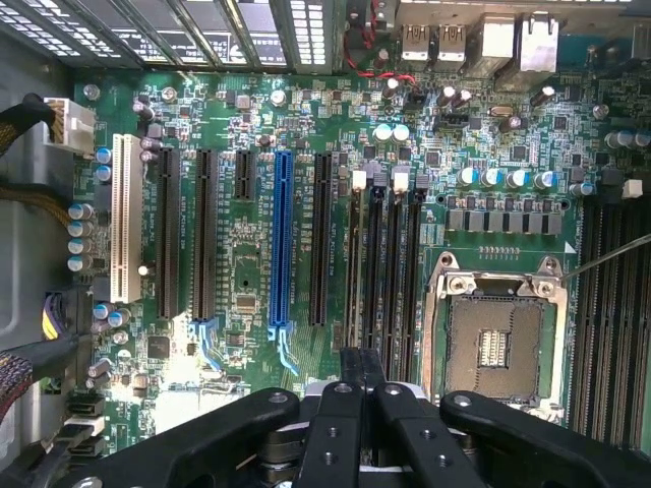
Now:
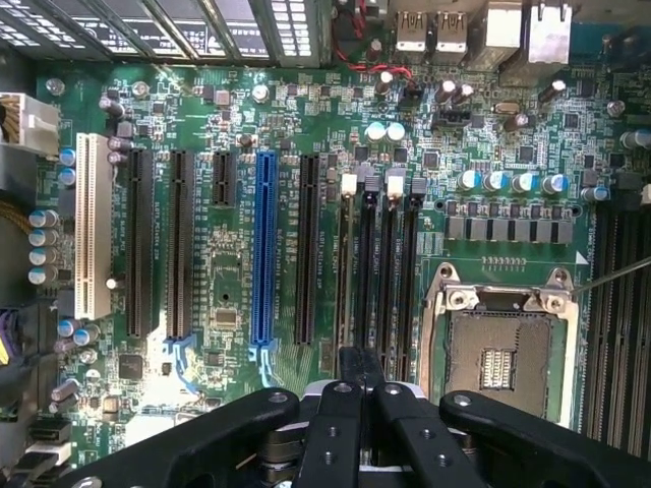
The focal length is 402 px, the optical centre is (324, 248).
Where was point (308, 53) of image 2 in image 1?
[322, 62]
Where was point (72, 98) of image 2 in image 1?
[106, 102]
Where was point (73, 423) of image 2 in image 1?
[106, 399]
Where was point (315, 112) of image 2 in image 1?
[328, 115]
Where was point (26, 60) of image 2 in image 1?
[66, 68]
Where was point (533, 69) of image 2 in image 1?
[525, 76]
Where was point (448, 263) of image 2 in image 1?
[448, 252]
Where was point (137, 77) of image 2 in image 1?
[166, 83]
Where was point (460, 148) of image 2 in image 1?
[459, 148]
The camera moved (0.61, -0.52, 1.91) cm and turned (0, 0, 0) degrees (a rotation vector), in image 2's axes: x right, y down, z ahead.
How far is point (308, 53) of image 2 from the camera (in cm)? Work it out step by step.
Same point in image 1: (322, 62)
Lens distortion: small
Corrected for the turn = (322, 62) rotated by (0, 0, 0) degrees = (322, 62)
Parallax in x = 322 - 308 = 14 px
Pixels from centre = 322 - 324 = -2 px
Depth = (focal length * move right - pixels from centre * move ahead) / parallax = (402 * 0.61 - (-2) * 1.91) / 14 = (245.22 - (-3.82)) / 14 = 249.04 / 14 = 17.8 cm
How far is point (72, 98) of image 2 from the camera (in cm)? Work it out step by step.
Same point in image 1: (106, 102)
Lens distortion: small
Corrected for the turn = (106, 102) rotated by (0, 0, 0) degrees = (106, 102)
Parallax in x = 106 - 72 = 34 px
Pixels from centre = 106 - 324 = -218 px
Depth = (focal length * move right - pixels from centre * move ahead) / parallax = (402 * 0.61 - (-218) * 1.91) / 34 = (245.22 - (-416.38)) / 34 = 661.6 / 34 = 19.5 cm
